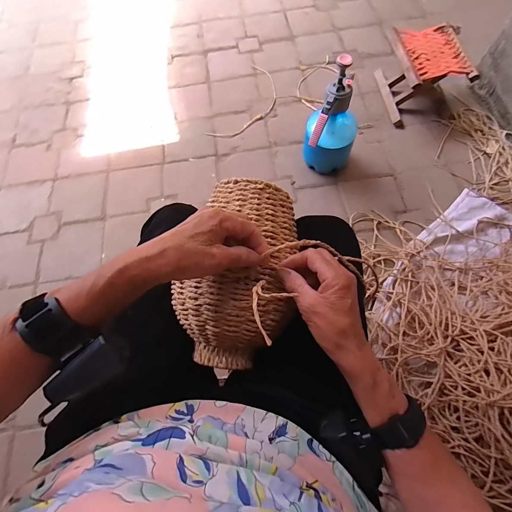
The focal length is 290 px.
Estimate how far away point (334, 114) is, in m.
0.812
